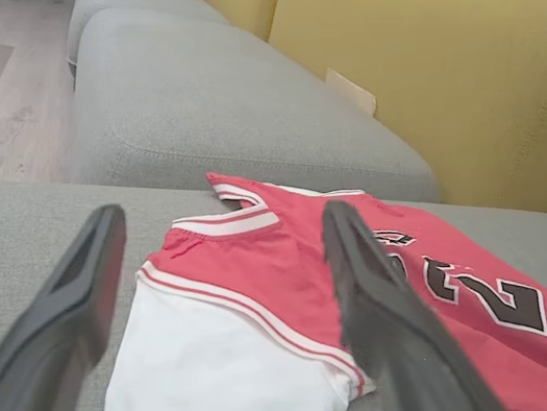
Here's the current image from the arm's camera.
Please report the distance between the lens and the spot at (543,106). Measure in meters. roughly 0.769 meters
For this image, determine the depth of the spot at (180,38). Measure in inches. roughly 46.9 inches
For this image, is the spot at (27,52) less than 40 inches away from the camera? no
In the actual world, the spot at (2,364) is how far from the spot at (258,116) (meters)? roughly 0.745 meters
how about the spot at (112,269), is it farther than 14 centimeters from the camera no
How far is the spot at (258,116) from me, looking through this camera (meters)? roughly 0.793 meters
